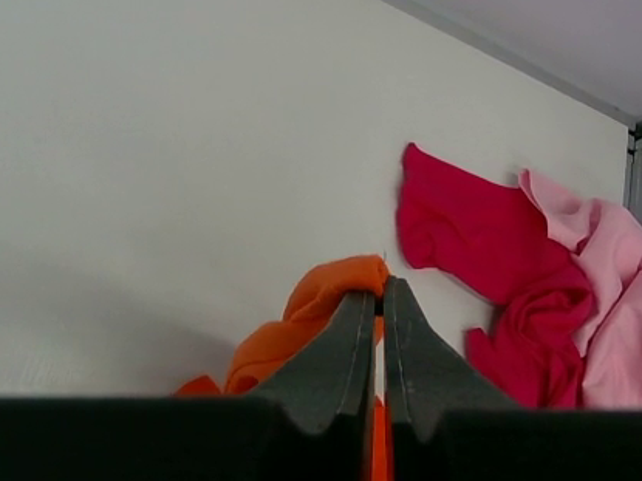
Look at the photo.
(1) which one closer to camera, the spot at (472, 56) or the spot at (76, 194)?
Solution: It looks like the spot at (76, 194) is nearer.
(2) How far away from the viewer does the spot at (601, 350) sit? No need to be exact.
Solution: Looks like 58 cm.
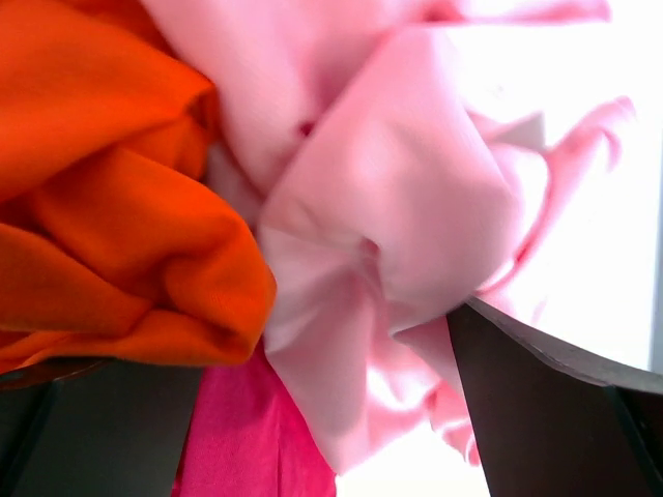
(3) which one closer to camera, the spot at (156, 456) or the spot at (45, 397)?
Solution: It looks like the spot at (45, 397) is nearer.
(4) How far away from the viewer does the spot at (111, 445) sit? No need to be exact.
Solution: Looks like 8 cm.
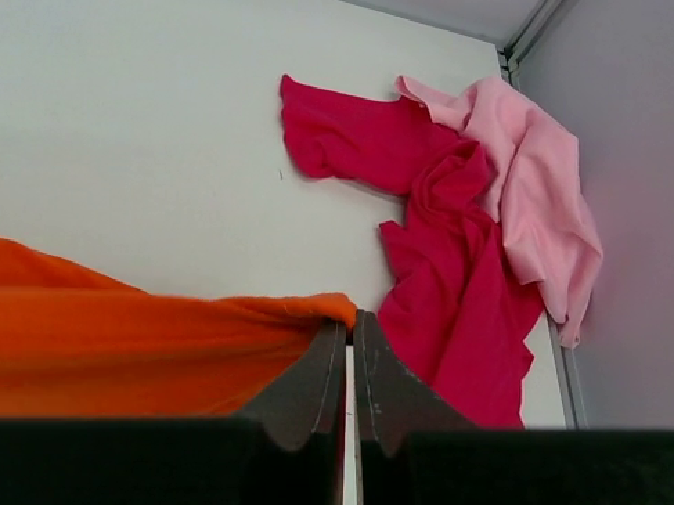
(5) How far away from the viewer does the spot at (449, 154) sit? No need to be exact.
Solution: Looks like 52 cm.
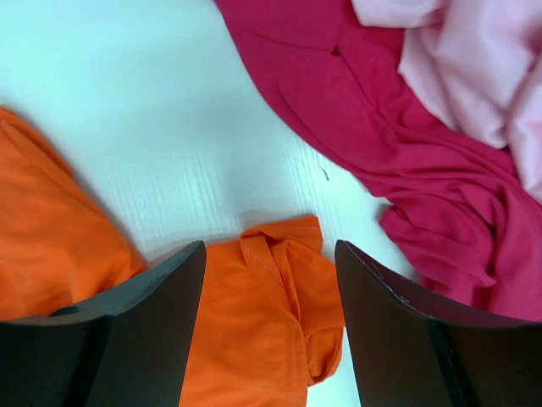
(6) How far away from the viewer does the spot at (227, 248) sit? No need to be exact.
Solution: Looks like 28 cm.
